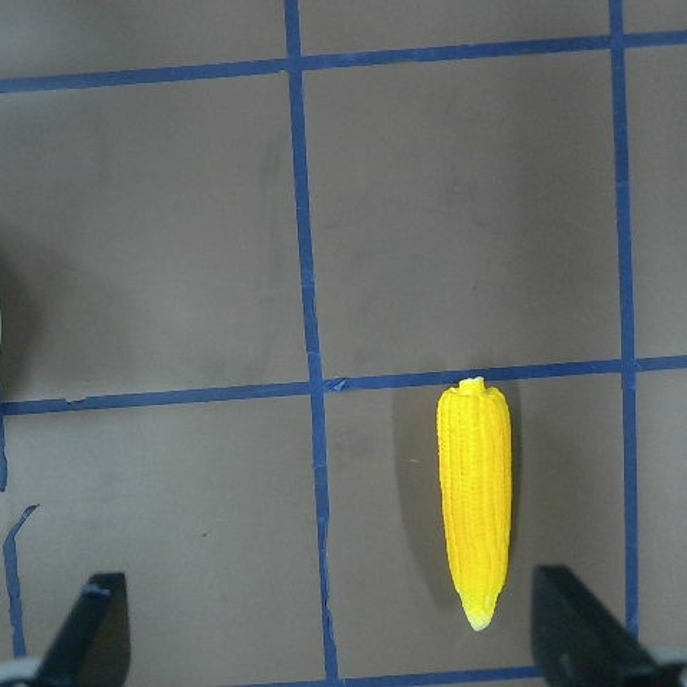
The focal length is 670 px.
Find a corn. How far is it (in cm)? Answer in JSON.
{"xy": [471, 418], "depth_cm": 46.1}
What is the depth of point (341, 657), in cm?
52.0
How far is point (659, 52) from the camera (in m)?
0.480
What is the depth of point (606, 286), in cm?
49.5
